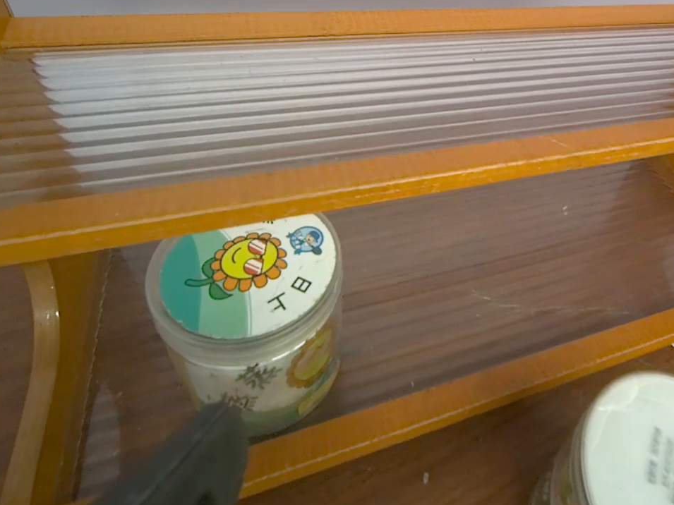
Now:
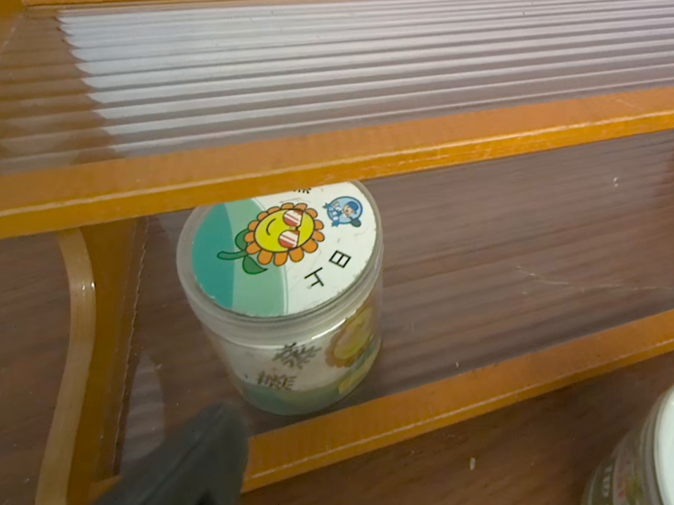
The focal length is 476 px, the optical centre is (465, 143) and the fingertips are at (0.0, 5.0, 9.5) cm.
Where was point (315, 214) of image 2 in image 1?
[278, 243]
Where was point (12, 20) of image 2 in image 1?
out of view
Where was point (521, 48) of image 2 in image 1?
[472, 91]
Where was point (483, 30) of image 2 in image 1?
[437, 75]
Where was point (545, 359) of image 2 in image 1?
[495, 376]
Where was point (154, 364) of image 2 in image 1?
[112, 392]
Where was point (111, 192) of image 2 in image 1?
[92, 224]
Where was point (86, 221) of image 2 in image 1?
[68, 251]
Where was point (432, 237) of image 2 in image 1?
[391, 263]
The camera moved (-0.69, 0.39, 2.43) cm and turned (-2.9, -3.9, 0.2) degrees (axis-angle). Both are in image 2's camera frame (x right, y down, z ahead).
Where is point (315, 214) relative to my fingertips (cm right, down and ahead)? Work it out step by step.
In image 1: (278, 243)
Lens distortion: small
With the camera's turn undone = (278, 243) rotated by (2.9, 3.9, -0.2) degrees = (316, 217)
Disparity in y = 217 − 214 = 3 px, too small to triangulate
Depth by eye ≈ 21.5 cm
Right of the camera ≈ -6.8 cm
Down from the camera ≈ 3.0 cm
From the fingertips = (right, down, depth) − fingertips = (-6.8, 3.0, 21.5) − (0.0, 5.0, 9.5) = (-6.8, -2.0, 12.0) cm
Is that point where the fingertips would close? no
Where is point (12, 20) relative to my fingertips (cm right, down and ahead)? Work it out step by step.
In image 1: out of view, so can't triangulate
Depth by eye ≈ 19.4 cm
Right of the camera ≈ -18.5 cm
Down from the camera ≈ -4.8 cm
From the fingertips = (right, down, depth) − fingertips = (-18.5, -4.8, 19.4) − (0.0, 5.0, 9.5) = (-18.5, -9.8, 9.9) cm
Is that point where the fingertips would close? no
